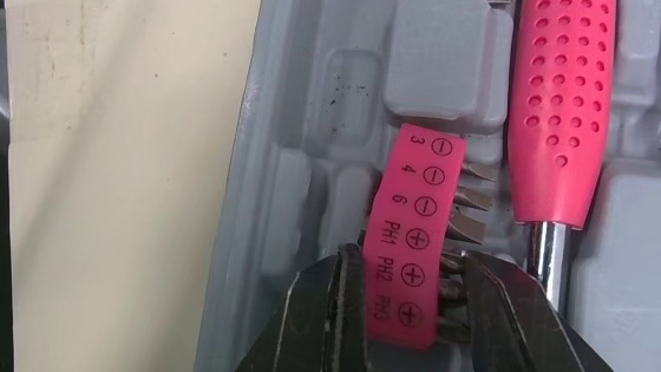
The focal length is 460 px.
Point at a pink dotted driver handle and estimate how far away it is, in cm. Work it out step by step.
Position in the image: (565, 86)
Edges: (513, 74), (610, 82)
Size in the image = √((610 − 513)² + (82 − 74)²) = 97 px
Real size ≈ 2.0 cm
Distance from the camera = focal length × real size / size in the image = 460 × 2.0 / 97 = 9.5 cm
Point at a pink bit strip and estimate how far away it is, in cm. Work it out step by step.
Position in the image: (412, 252)
Edges: (391, 342), (425, 128)
Size in the image = √((425 − 391)² + (342 − 128)²) = 217 px
Real size ≈ 4.7 cm
Distance from the camera = focal length × real size / size in the image = 460 × 4.7 / 217 = 10.0 cm
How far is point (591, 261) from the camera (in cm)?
9.7
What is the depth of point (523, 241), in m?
0.103
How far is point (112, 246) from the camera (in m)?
0.122
